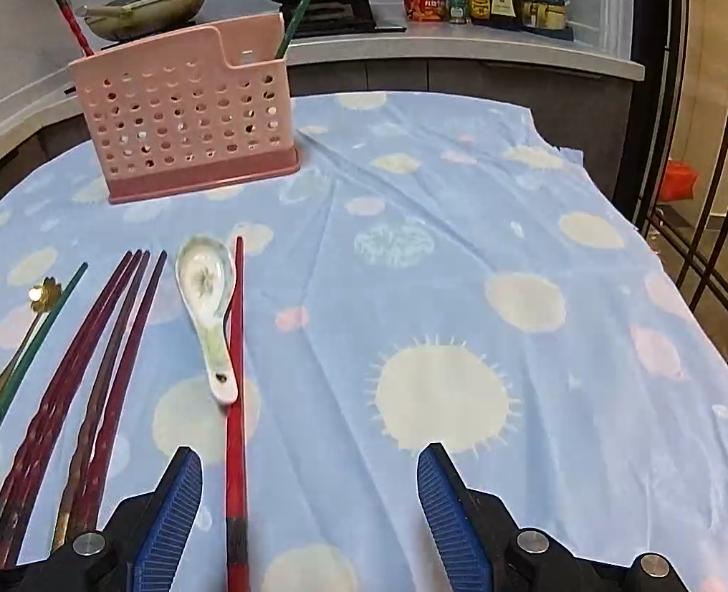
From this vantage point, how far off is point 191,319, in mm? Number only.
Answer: 237
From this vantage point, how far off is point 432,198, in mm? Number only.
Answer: 338
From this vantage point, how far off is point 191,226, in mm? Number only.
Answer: 319
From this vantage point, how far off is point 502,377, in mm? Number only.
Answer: 203
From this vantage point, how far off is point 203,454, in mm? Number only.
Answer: 171
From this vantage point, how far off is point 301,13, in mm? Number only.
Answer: 336
